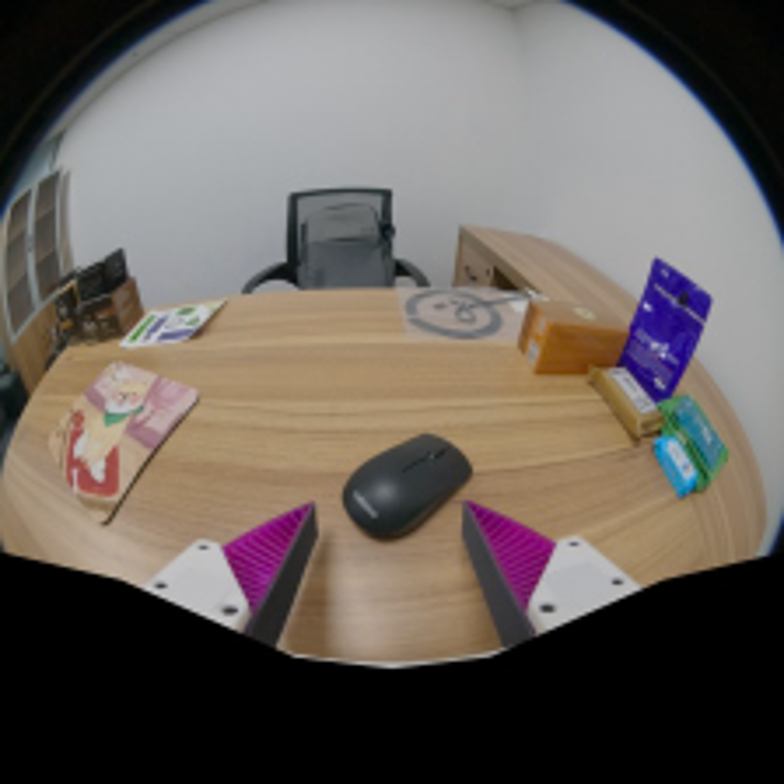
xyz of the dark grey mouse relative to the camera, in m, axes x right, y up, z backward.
(0.003, -0.068, -0.206)

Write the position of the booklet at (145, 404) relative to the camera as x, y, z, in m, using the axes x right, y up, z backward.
(-0.306, -0.017, -0.285)

